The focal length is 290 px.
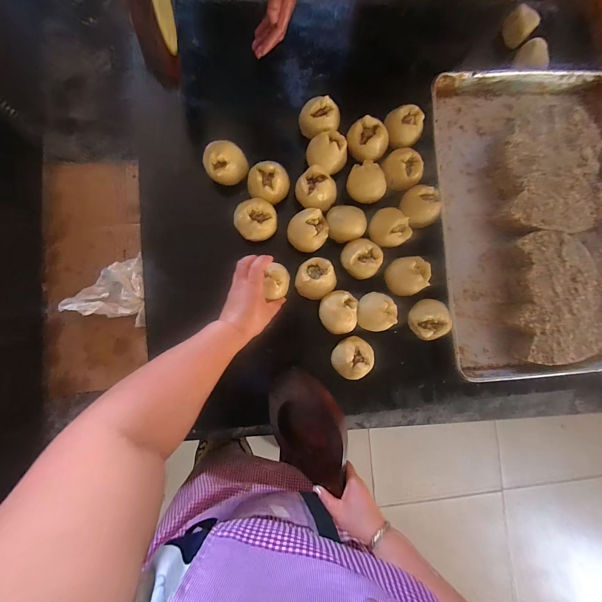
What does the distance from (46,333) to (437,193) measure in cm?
77.5

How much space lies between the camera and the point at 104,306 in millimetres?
503

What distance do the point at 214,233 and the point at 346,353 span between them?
0.361 meters

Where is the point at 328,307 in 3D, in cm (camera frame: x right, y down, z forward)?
(4.8, 1.1, 51.5)

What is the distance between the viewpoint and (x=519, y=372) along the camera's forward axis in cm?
55.7

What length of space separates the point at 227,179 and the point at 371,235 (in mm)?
287

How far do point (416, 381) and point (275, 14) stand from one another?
2.362ft

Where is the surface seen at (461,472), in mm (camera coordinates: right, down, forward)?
(735, 786, 1323)

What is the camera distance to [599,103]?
0.630 metres

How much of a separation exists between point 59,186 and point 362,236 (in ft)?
1.908

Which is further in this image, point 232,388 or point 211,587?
point 232,388

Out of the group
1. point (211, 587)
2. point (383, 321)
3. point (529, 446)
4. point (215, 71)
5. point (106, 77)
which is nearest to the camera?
point (211, 587)

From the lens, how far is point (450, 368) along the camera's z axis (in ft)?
1.938

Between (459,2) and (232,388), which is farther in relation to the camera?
(459,2)

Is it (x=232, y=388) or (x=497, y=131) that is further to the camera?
(x=497, y=131)

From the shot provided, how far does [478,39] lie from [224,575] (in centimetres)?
109.4

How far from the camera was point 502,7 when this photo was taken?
26.01 inches

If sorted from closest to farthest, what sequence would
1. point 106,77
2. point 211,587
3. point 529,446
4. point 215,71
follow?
point 211,587, point 106,77, point 215,71, point 529,446

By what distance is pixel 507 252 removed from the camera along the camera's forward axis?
1.940ft

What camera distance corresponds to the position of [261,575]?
8.55 inches

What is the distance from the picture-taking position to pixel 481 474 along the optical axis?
1.322 metres

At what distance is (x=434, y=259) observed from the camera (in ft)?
2.010

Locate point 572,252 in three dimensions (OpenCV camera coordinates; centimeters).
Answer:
(53.5, -9.5, 56.9)
